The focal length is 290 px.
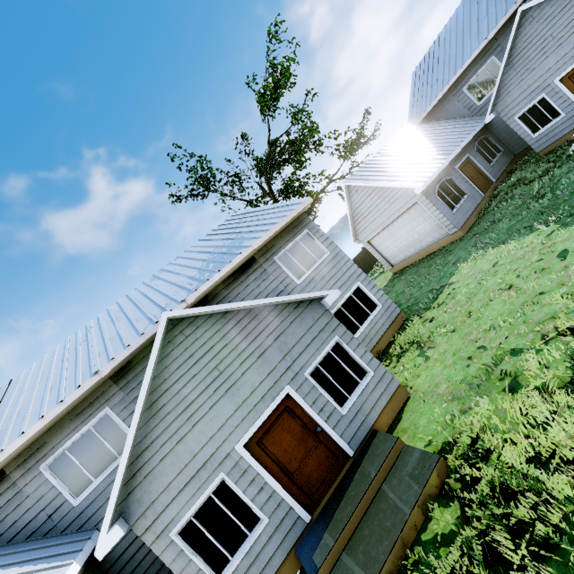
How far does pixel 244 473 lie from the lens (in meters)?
6.07

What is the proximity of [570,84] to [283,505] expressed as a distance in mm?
18924

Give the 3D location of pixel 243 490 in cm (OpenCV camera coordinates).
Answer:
(-90, 422, 597)

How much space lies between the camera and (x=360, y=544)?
16.7 feet

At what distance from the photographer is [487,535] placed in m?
4.11

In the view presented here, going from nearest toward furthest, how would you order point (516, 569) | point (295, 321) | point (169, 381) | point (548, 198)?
point (516, 569) → point (169, 381) → point (295, 321) → point (548, 198)

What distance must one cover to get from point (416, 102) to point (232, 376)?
22.8 metres

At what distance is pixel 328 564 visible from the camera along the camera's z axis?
17.0 feet

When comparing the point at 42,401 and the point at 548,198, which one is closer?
the point at 42,401

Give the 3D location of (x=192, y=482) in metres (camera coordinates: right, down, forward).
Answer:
(-1.90, 3.94, 5.78)

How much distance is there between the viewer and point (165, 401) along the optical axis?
6070mm

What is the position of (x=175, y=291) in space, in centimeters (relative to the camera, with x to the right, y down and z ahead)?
(-403, 15, 1035)

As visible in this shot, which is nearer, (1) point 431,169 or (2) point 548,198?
(2) point 548,198

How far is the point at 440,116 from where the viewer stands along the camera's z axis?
1881 cm

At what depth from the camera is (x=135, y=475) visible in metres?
5.59

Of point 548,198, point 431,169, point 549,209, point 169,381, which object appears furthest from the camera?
point 431,169

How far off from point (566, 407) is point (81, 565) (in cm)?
980

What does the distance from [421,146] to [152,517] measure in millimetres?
20118

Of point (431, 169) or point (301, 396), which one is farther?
point (431, 169)

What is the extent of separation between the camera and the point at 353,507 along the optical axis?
18.4ft

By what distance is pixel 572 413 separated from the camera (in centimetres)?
423

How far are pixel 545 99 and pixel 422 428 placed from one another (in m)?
15.9

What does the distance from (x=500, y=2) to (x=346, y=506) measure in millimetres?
22706
